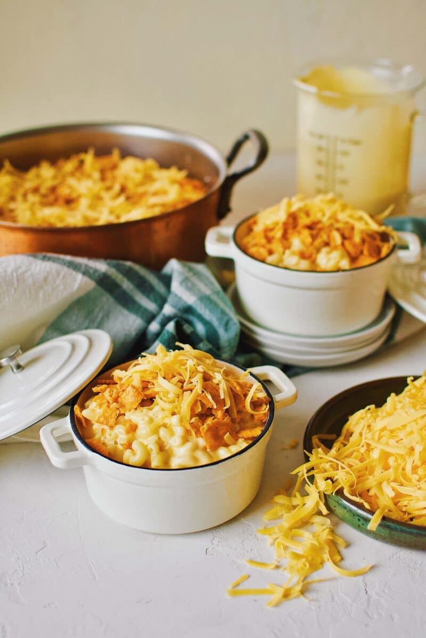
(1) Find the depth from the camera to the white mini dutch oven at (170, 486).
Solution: Approx. 62.9 centimetres.
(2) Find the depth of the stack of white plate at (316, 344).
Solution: Approx. 78.2 centimetres.
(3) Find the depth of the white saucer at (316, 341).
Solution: Approx. 77.9 centimetres.
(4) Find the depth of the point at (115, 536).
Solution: Approx. 65.8 centimetres.
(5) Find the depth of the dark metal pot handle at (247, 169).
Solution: Approx. 88.6 centimetres.
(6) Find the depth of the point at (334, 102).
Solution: Approx. 91.6 centimetres.
